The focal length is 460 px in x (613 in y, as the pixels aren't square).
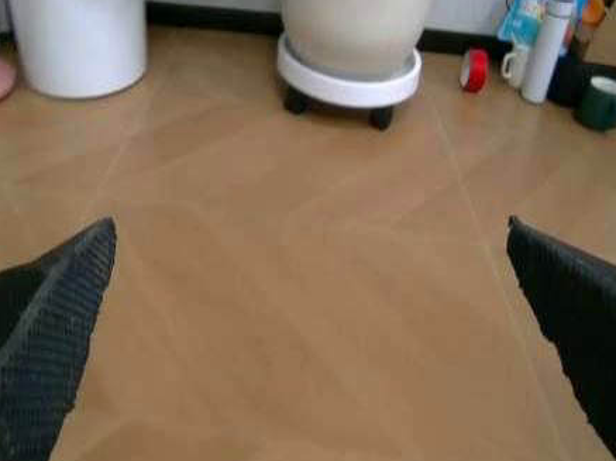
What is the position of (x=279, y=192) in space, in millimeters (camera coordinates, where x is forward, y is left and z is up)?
(998, 64, 63)

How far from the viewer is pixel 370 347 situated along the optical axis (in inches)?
29.32

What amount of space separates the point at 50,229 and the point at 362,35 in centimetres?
77.2

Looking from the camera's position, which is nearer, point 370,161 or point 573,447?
point 573,447

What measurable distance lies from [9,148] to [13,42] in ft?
1.79

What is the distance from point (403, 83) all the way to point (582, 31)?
0.61m

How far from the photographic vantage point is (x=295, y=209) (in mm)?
967

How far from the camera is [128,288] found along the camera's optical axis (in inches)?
30.12

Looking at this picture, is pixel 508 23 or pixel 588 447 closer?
pixel 588 447

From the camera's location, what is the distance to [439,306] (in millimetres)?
826

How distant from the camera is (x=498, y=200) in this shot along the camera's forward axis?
3.517 ft

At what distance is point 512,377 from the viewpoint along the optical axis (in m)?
0.74

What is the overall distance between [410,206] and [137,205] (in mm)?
583

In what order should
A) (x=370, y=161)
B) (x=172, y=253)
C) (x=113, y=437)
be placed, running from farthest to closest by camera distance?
(x=370, y=161), (x=172, y=253), (x=113, y=437)

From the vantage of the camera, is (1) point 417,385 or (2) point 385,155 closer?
(1) point 417,385

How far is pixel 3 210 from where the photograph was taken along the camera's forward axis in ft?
2.80

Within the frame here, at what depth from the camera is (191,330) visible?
0.72 meters

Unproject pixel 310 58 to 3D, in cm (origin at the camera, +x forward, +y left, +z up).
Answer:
(118.4, -0.5, 33.4)

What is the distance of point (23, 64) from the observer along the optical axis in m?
1.19

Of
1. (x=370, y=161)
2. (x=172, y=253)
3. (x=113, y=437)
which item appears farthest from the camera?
(x=370, y=161)

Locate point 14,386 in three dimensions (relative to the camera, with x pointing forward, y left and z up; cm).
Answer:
(6.3, 4.3, -1.7)

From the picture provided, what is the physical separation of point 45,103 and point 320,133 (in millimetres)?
734

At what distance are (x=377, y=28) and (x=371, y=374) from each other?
2.184ft
